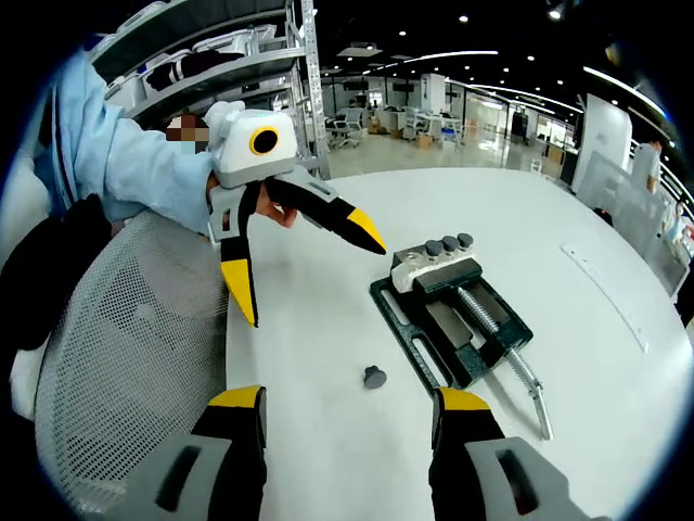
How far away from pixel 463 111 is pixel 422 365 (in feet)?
19.905

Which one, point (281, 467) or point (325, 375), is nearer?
point (281, 467)

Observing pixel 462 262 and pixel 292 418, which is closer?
pixel 292 418

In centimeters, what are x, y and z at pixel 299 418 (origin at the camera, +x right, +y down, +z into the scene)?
(-4.1, 11.6, 15.8)

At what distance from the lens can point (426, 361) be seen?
7.41 inches

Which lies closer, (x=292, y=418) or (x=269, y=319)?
(x=292, y=418)

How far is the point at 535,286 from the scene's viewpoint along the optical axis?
0.805ft

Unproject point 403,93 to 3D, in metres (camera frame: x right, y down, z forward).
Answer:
(1.322, -4.491, 4.197)

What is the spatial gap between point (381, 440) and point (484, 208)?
461mm

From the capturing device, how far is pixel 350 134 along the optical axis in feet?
12.725

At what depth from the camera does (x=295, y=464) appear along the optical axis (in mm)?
128

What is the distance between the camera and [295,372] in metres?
0.191

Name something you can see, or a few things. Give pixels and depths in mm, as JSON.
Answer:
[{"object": "dark vise", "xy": [450, 305], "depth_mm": 206}]

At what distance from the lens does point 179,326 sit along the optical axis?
0.661 feet

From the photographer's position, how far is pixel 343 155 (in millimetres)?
3547

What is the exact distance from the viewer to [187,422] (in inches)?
5.69

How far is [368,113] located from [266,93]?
3625mm

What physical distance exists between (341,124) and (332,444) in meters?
4.750
